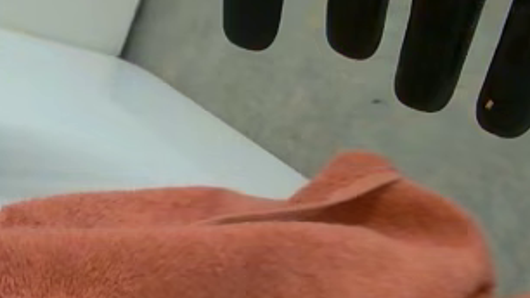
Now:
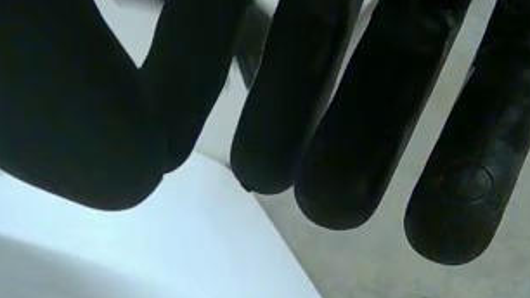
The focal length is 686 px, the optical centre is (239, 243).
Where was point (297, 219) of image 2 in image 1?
[211, 79]
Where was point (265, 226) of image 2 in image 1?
[179, 97]
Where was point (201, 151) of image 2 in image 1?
[83, 44]
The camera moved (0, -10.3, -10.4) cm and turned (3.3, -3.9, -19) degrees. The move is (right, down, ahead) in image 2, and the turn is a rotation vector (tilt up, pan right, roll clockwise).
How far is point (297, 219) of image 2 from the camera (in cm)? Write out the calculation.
Match in image 1: (211, 79)
Lens distortion: small
With the camera's turn undone = (211, 79) rotated by (-3.3, 3.9, 19) degrees = (305, 127)
Parallax in y = 127 - 219 = -92 px
Pixels from centre = 127 - 243 = -116 px
Depth = (focal length · move down - pixels from centre · move ahead) / parallax = (686 · (-10.3) - (-116) · (-10.4)) / (-92) = (-7065.8 - 1206.4) / (-92) = -8272.2 / (-92) = 89.9 cm
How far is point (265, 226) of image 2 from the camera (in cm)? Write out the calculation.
Match in image 1: (179, 97)
Lens distortion: small
With the camera's turn undone = (179, 97) rotated by (-3.3, 3.9, 19) degrees = (269, 134)
Parallax in y = 134 - 226 = -92 px
Pixels from centre = 134 - 243 = -109 px
Depth = (focal length · move down - pixels from centre · move ahead) / parallax = (686 · (-10.3) - (-109) · (-10.4)) / (-92) = (-7065.8 - 1133.6) / (-92) = -8199.4 / (-92) = 89.1 cm
